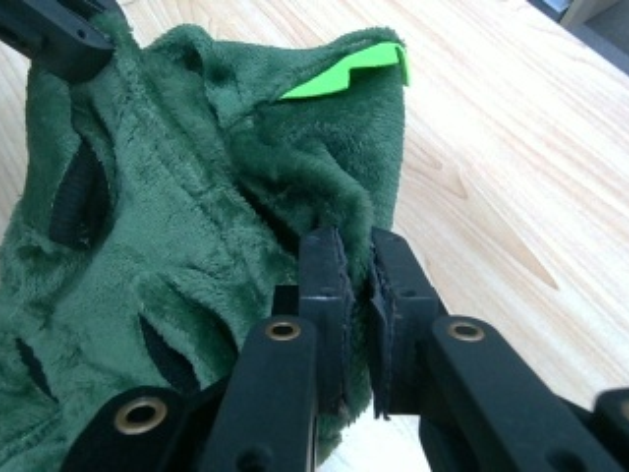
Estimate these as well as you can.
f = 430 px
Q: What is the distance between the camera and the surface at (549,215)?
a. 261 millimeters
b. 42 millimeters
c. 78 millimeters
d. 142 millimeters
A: a
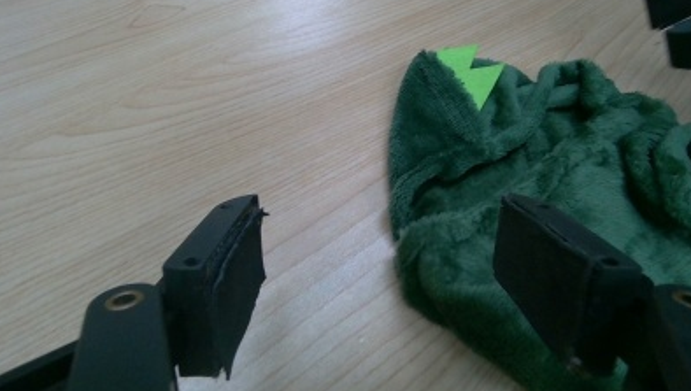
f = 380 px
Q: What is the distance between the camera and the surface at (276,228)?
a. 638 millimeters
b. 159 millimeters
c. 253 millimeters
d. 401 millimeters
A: b
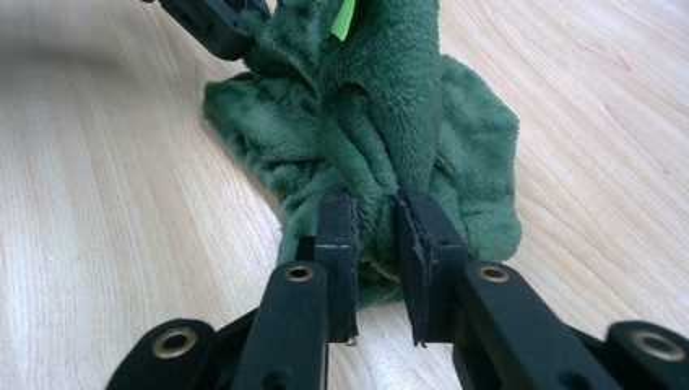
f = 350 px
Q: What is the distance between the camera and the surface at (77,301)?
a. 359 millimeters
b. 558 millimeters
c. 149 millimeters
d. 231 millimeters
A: c
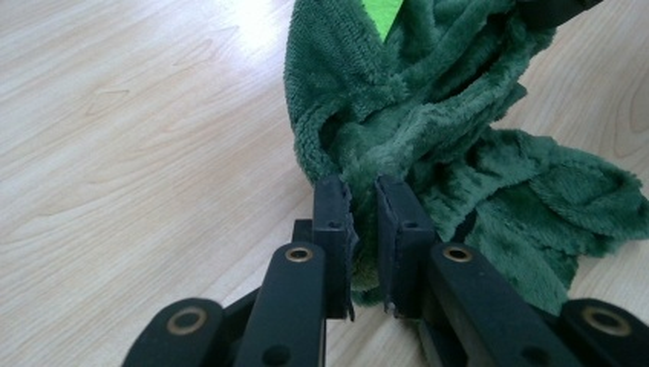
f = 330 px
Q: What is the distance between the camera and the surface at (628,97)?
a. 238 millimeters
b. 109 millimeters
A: a
